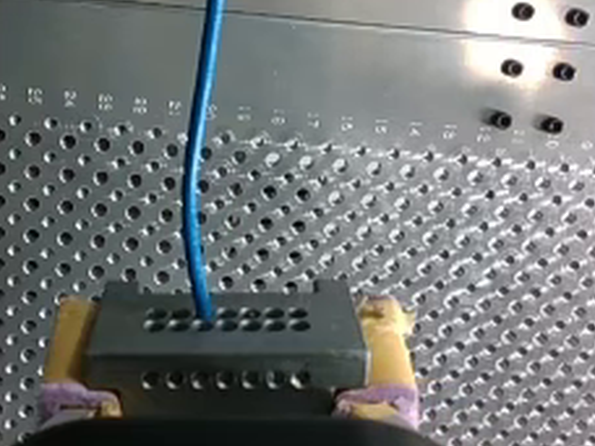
what depth is the point at (90, 1) at
Use a full sentence.
Answer: The image puts the point at (90, 1) at a depth of 426 mm.
How much distance separates the camera from the point at (431, 74)? Use a full sentence.
Answer: The estimated depth of the point at (431, 74) from the camera is 460 mm.
How far does the camera sit from the point at (437, 53)? Use a full sentence.
Answer: From the lens, the point at (437, 53) is about 456 mm away.
Report the depth value at the point at (549, 241). Use a full sentence.
Answer: The camera sees the point at (549, 241) at a depth of 502 mm.
How far back from the lens is the point at (306, 155)? Use a full sentence.
Answer: The camera is separated from the point at (306, 155) by 466 mm.
How much distance separates the camera from the point at (424, 121)? Use a full sentence.
Answer: The estimated depth of the point at (424, 121) from the camera is 468 mm.
